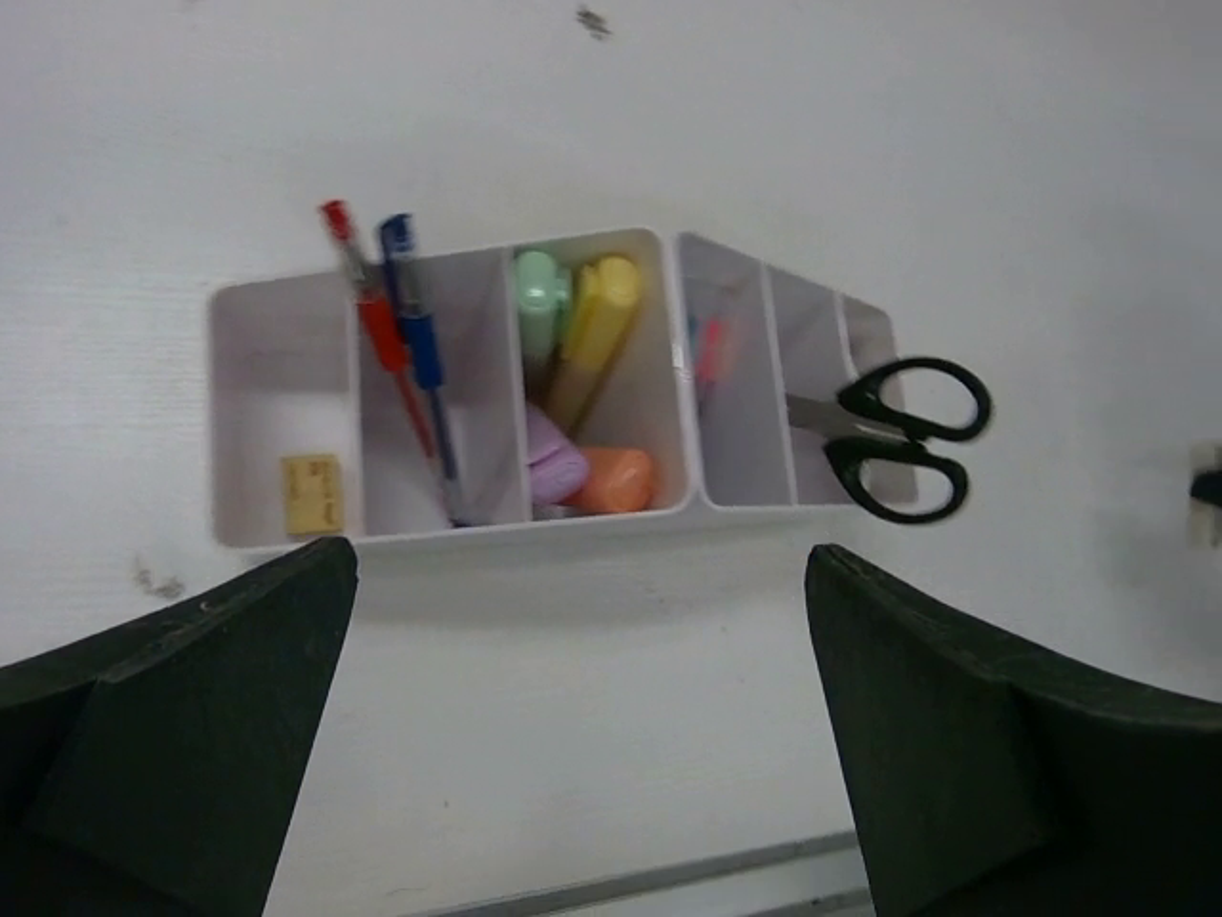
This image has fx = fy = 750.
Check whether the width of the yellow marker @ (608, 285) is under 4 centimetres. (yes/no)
Yes.
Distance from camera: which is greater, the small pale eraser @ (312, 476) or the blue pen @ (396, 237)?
The small pale eraser.
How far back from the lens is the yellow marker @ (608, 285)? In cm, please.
24.8 centimetres.
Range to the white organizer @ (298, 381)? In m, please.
0.319 metres.
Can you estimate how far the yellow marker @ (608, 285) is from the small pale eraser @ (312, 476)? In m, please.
0.148 metres.
